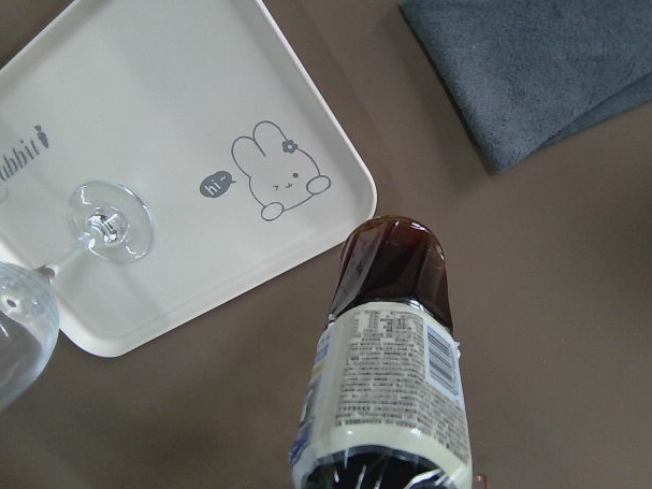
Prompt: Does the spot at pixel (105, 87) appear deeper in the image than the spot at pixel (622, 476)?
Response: no

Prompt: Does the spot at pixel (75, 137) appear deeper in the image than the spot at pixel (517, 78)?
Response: yes

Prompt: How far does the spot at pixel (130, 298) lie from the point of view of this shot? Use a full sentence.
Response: The distance from the camera to the spot at pixel (130, 298) is 42 centimeters.

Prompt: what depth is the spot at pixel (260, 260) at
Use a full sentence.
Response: Looking through the camera, the spot at pixel (260, 260) is about 38 centimeters away.

